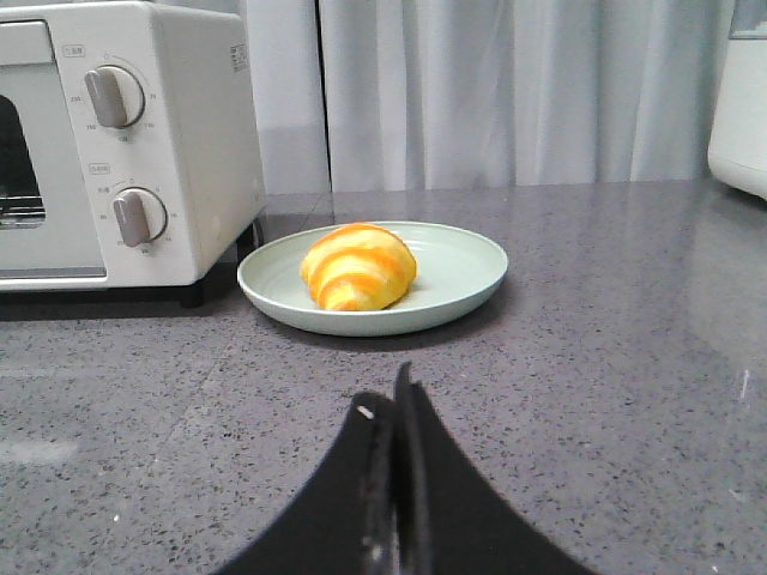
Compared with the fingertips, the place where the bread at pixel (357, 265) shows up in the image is higher.
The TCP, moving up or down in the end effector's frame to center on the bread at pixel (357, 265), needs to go 6.2cm down.
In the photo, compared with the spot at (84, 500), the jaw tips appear higher.
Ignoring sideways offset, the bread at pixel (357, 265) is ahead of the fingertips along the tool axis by 27.3cm.
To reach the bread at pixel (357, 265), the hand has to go left.
